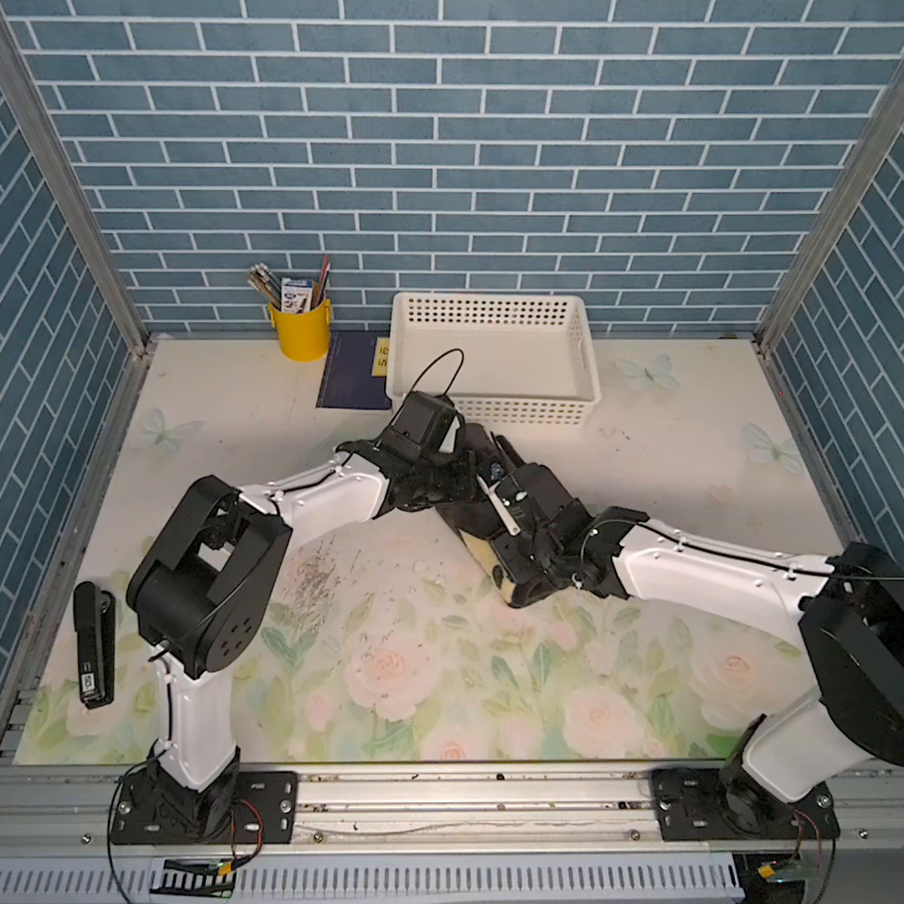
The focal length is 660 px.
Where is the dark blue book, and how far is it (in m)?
(351, 352), 1.197 m
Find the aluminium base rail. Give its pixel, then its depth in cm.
(566, 845), 73.2 cm
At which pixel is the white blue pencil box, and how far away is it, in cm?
(297, 294), 107.0 cm
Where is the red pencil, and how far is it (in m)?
(326, 266), 1.128 m
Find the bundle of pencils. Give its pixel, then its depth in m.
(259, 276), 1.074 m
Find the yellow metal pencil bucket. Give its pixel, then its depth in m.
(303, 336), 1.165 m
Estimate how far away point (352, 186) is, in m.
1.031
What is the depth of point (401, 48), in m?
0.870
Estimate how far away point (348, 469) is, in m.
0.656
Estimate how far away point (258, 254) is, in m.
1.128
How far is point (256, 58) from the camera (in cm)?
87.8
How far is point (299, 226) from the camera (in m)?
1.085
